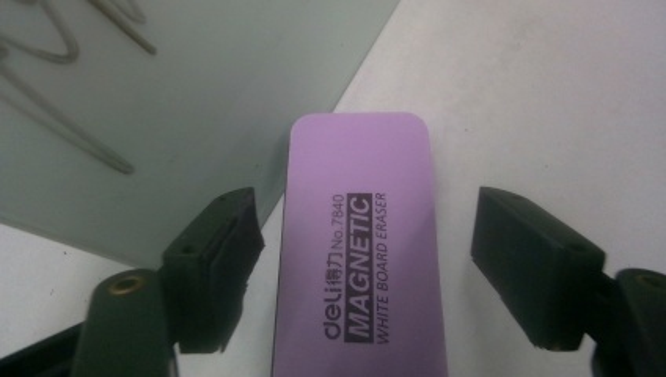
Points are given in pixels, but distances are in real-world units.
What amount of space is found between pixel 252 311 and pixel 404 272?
61mm

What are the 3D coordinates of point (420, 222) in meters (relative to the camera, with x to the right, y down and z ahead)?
(0.028, 0.011, 0.109)

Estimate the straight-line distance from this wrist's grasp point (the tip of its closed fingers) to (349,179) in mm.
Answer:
11

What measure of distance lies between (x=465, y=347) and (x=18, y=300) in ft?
0.567

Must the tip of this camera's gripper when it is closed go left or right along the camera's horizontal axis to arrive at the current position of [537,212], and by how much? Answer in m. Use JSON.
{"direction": "right", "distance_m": 0.038}

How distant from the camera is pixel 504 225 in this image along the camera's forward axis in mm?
83

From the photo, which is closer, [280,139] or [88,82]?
[88,82]

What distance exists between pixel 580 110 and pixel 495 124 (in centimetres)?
3.9

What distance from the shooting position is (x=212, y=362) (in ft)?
0.401

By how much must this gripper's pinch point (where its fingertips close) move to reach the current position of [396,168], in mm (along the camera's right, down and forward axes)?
(11, -13, 3)

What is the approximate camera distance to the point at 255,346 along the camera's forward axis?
12.3 cm

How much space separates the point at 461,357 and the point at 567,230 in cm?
6.8

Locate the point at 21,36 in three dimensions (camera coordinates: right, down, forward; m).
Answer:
(-0.062, -0.030, 0.068)

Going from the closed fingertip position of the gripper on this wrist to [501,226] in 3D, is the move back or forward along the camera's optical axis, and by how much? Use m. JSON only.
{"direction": "back", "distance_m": 0.028}

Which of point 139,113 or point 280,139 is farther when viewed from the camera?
point 280,139

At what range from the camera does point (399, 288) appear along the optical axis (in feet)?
0.336

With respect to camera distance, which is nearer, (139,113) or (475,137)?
(139,113)

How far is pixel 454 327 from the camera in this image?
122 mm

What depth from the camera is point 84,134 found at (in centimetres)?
8.1

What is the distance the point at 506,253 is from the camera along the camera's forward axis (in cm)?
8.2

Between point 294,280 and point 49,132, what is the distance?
0.072m

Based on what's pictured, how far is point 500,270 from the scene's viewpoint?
0.084 meters

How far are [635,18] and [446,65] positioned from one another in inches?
3.79

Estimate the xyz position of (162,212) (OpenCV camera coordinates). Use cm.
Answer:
(-5.1, 0.8, 10.3)

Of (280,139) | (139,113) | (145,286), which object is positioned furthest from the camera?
(280,139)

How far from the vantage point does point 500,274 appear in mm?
84

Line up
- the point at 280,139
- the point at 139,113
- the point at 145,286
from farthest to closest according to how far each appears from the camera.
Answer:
the point at 280,139, the point at 139,113, the point at 145,286
